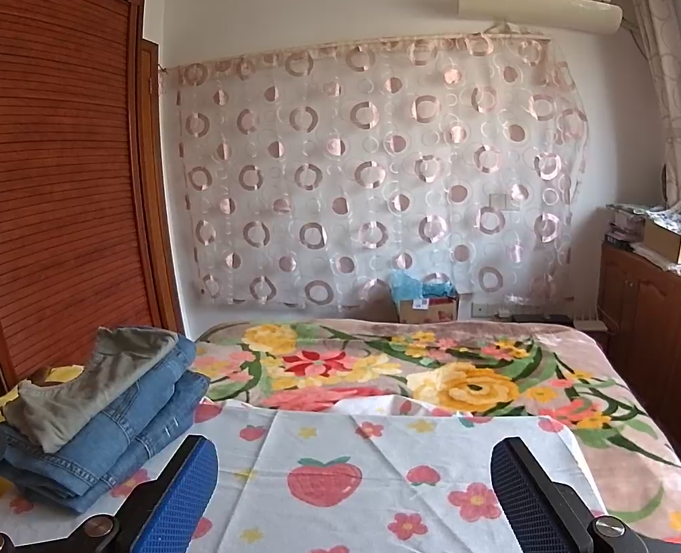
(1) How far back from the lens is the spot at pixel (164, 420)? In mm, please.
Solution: 478 millimetres
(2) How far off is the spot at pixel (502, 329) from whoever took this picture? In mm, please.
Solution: 1458 millimetres
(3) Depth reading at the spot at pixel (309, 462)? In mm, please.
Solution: 433 millimetres
